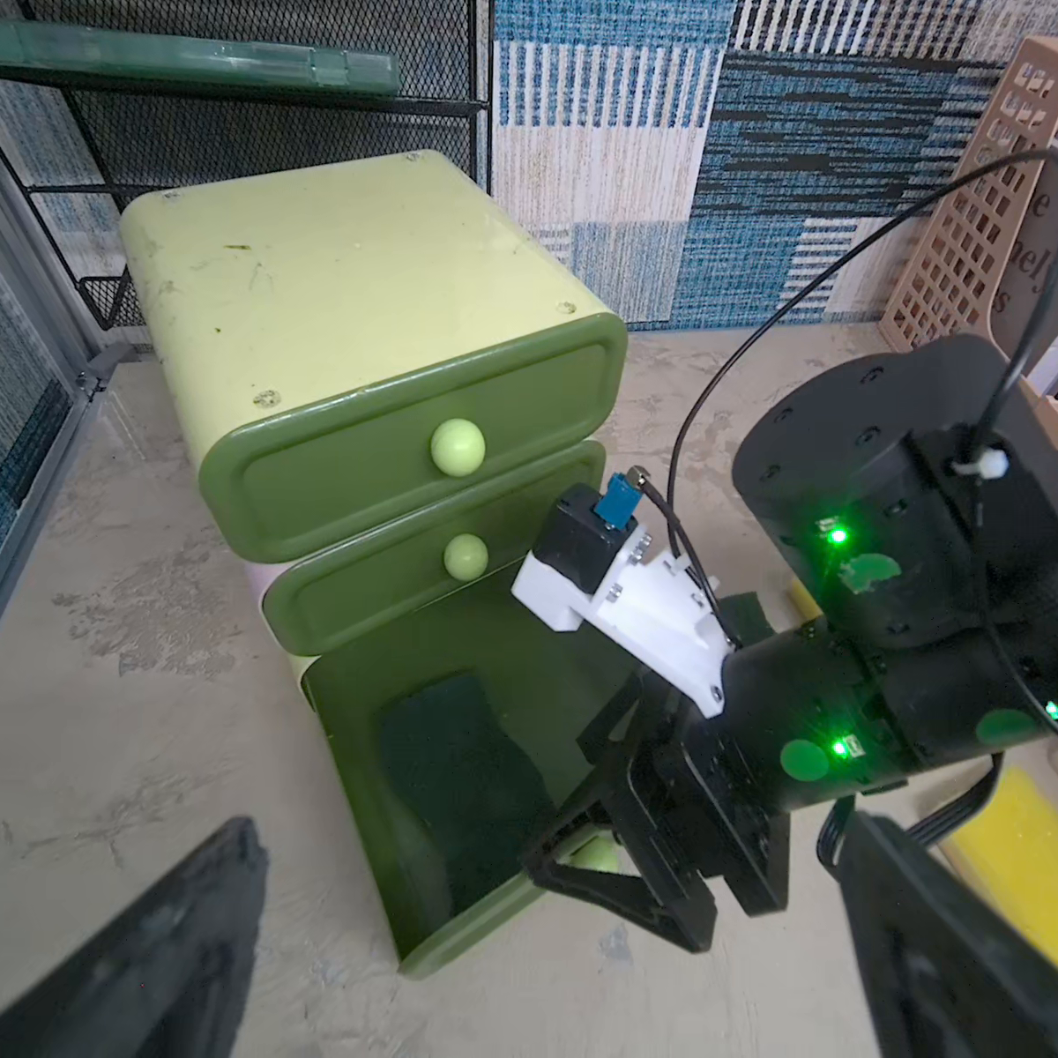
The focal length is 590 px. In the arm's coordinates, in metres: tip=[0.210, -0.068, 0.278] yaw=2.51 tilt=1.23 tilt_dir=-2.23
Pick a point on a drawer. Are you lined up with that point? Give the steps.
Drawer: at (380, 575)
Going straight down, the gripper lands at: (518, 1029)
Offset right in the picture ≈ -0.084 m
Offset up in the picture ≈ 0.166 m
Picture right, in the arm's axes = (cos(yaw), sin(yaw)) = (cos(2.51), sin(2.51)) = (-0.807, 0.590)
Picture up, in the arm's axes = (-sin(yaw), cos(yaw)) = (-0.590, -0.807)
Move = offset right * picture right + offset up * picture up = -0.084 * (-0.807, 0.590) + 0.166 * (-0.590, -0.807) = (-0.030, -0.184) m
Target = tip + move = (0.210, -0.068) + (-0.030, -0.184) = (0.180, -0.252) m
Length of the move = sqrt((-0.030)^2 + (-0.184)^2) = 0.186 m
Lined up (within 0.02 m)? 0.186 >= 0.02, so no
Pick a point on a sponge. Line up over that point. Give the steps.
Sponge: at (1021, 857)
Going straight down, the gripper lands at: (518, 1029)
Offset right in the picture ≈ 0.283 m
Offset up in the picture ≈ 0.072 m
Picture right, in the arm's axes = (cos(yaw), sin(yaw)) = (cos(2.51), sin(2.51)) = (-0.807, 0.590)
Picture up, in the arm's axes = (-sin(yaw), cos(yaw)) = (-0.590, -0.807)
Move = offset right * picture right + offset up * picture up = 0.283 * (-0.807, 0.590) + 0.072 * (-0.590, -0.807) = (-0.271, 0.109) m
Target = tip + move = (0.210, -0.068) + (-0.271, 0.109) = (-0.061, 0.041) m
Length of the move = sqrt((-0.271)^2 + 0.109^2) = 0.292 m
Lined up to begin with (within 0.02 m)? 0.292 >= 0.02, so no
